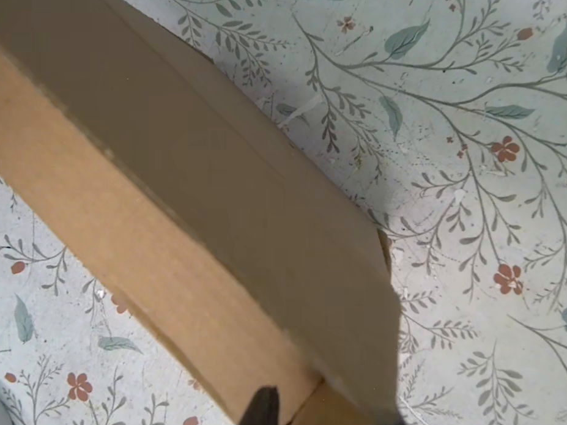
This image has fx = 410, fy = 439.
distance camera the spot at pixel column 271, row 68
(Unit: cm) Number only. 26.6
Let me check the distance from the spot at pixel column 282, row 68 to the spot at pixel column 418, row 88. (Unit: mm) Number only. 89
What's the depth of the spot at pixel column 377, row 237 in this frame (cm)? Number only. 25.7
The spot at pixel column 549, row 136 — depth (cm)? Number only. 23.7
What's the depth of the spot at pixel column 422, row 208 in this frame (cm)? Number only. 25.4
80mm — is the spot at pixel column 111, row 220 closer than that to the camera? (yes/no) No.
